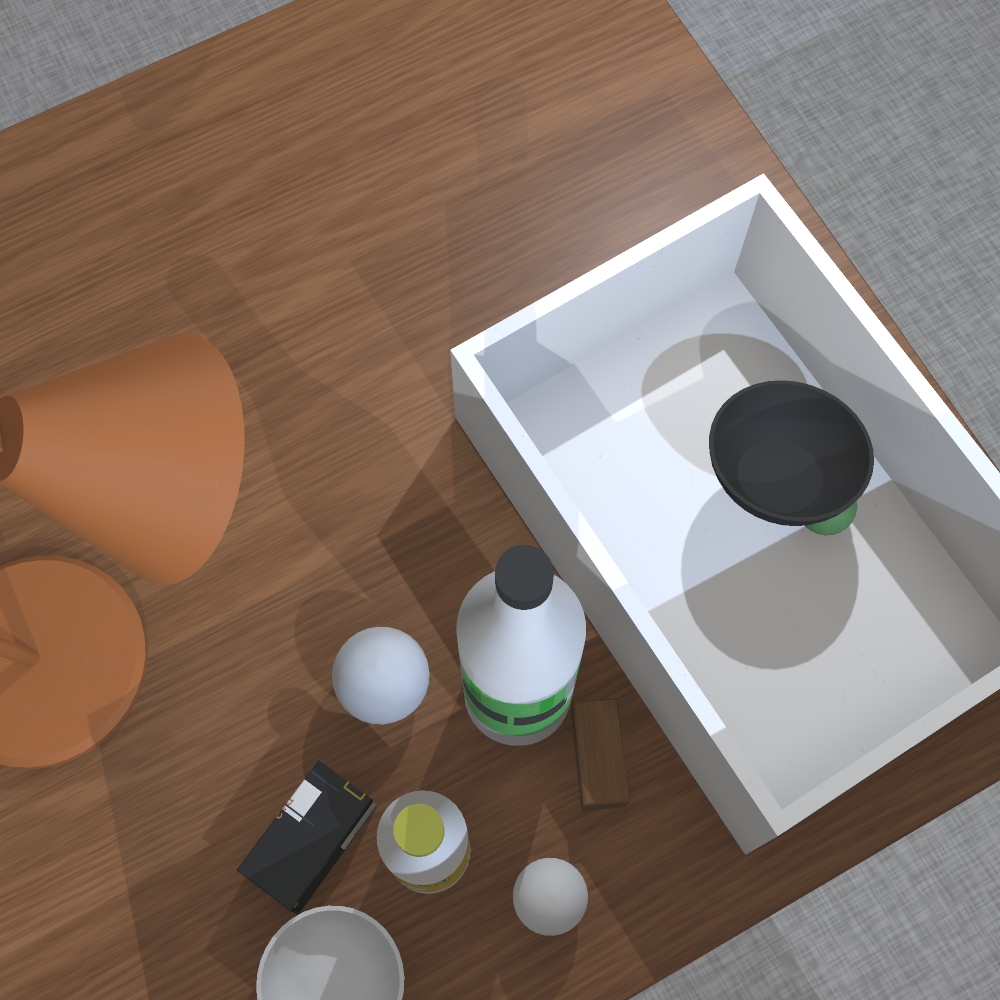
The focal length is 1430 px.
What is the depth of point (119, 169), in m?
1.150
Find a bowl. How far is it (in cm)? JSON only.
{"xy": [790, 452], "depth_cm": 102.6}
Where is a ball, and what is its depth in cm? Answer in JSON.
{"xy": [380, 675], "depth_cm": 94.6}
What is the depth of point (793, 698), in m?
1.005
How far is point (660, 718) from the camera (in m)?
0.986
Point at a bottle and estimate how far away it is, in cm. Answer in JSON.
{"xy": [520, 648], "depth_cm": 79.0}
